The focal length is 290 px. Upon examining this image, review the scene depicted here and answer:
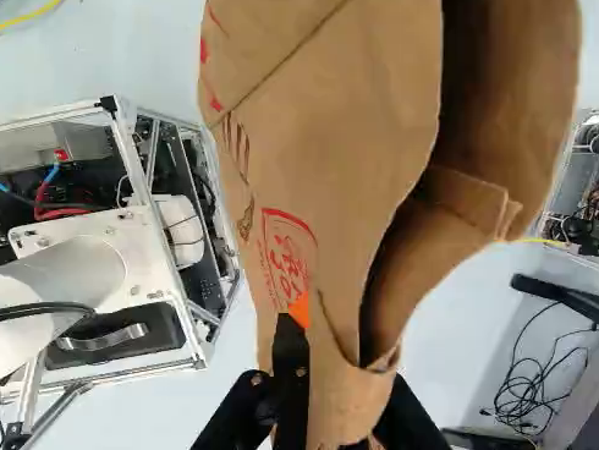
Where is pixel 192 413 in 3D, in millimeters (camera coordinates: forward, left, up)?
(1336, 506, -894)

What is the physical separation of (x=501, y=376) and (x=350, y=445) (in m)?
1.70

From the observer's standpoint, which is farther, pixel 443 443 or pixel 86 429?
pixel 86 429

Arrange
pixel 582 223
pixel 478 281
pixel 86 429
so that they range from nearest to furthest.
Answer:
1. pixel 582 223
2. pixel 478 281
3. pixel 86 429

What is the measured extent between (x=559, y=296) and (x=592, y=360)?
0.54 m

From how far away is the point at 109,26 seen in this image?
0.97 meters

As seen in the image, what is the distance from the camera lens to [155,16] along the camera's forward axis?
0.97m

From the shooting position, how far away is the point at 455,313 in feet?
4.02

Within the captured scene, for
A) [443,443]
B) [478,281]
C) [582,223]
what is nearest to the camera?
[443,443]

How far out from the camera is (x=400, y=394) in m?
0.11

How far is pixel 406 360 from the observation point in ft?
4.18

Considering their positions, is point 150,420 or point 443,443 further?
point 150,420

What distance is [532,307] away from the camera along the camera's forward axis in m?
1.23

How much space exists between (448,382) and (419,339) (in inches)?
11.95

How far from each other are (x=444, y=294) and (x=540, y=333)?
1.834ft

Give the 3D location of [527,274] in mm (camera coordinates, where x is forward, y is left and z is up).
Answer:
(1188, -995, -214)

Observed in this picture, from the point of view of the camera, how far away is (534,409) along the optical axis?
1357mm

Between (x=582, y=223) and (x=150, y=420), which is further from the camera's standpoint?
(x=150, y=420)

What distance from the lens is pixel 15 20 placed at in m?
0.96

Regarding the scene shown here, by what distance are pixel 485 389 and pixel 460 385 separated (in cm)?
14.6

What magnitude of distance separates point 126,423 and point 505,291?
1.85 m

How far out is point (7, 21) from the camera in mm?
956

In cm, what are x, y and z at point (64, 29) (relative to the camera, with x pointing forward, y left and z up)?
(97.0, 71.5, 59.2)
